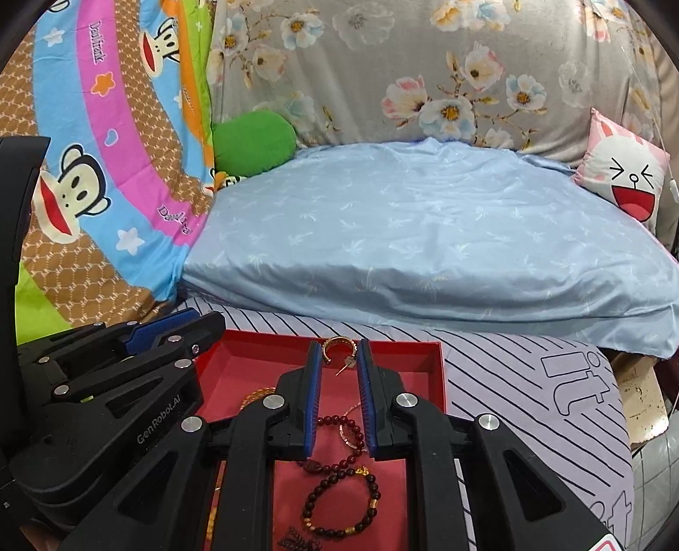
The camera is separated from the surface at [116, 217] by 390 mm.
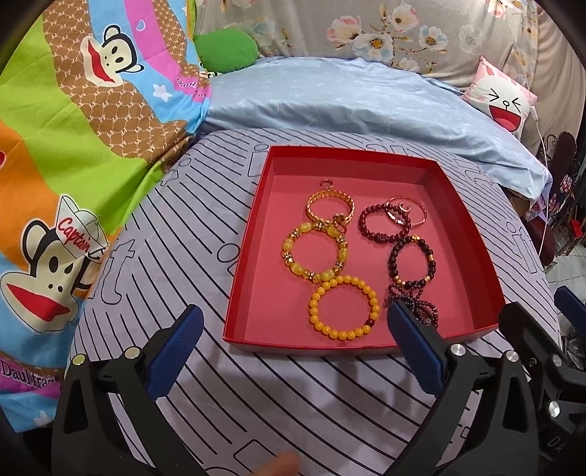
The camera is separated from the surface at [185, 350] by 81 mm.
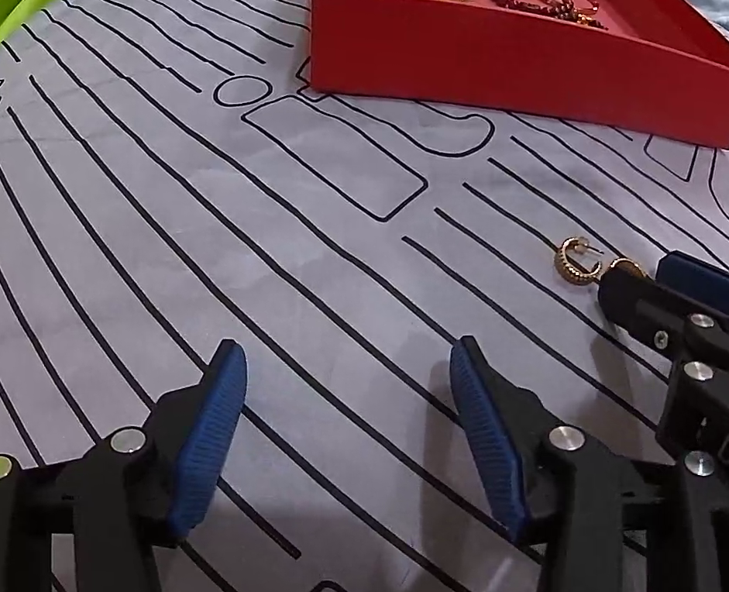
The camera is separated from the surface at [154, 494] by 70 mm.
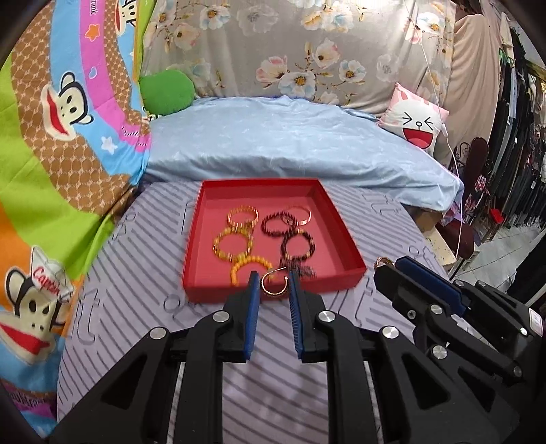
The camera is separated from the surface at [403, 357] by 51 mm.
